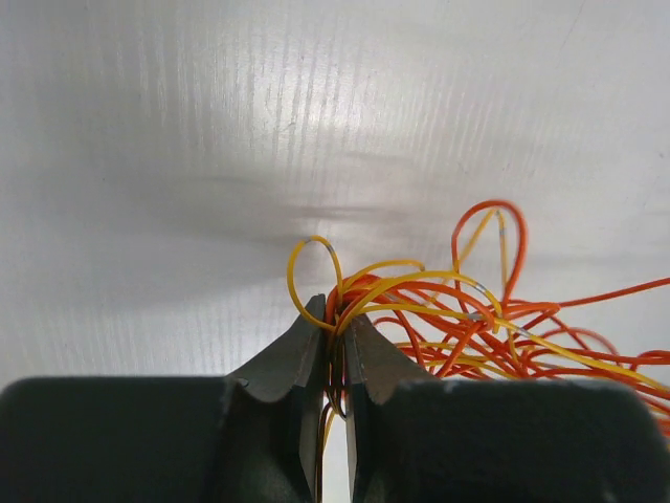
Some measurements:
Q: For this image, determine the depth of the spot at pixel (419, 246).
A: 178 mm.
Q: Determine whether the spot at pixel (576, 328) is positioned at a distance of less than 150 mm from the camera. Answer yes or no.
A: No.
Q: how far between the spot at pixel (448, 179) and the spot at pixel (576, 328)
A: 142 mm.
